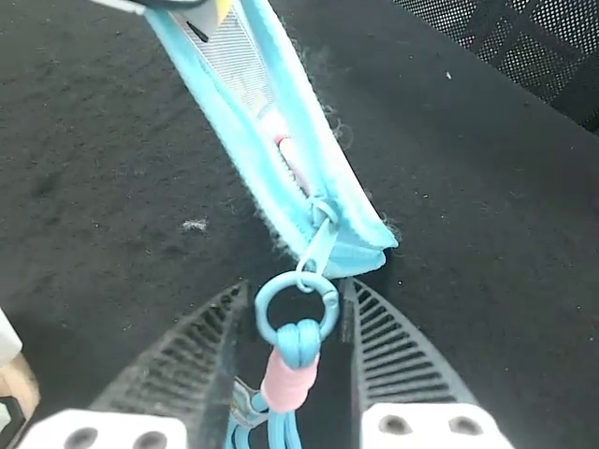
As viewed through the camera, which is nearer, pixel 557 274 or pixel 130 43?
pixel 557 274

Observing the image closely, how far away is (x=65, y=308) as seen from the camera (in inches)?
10.08

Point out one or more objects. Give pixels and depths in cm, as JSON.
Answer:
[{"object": "slider", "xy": [323, 213], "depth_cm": 15.4}]

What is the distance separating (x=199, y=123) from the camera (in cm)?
35.3

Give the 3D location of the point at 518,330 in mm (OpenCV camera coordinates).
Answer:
(152, 75, 287)

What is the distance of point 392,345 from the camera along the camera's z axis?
0.333 feet

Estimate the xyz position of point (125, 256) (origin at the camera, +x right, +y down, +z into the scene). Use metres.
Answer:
(-0.110, 0.025, 0.280)

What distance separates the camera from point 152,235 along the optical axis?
0.952 ft

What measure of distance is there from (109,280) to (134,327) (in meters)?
0.037

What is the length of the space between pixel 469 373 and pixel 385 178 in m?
0.157

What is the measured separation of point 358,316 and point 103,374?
18.5 cm

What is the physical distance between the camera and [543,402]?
262 mm

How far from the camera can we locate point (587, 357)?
28.3 cm

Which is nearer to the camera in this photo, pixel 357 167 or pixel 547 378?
pixel 547 378

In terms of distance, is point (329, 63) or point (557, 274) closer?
point (557, 274)

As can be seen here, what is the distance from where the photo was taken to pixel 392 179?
0.347 metres

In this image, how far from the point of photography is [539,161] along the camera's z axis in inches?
15.07

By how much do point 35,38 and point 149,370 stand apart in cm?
40.6
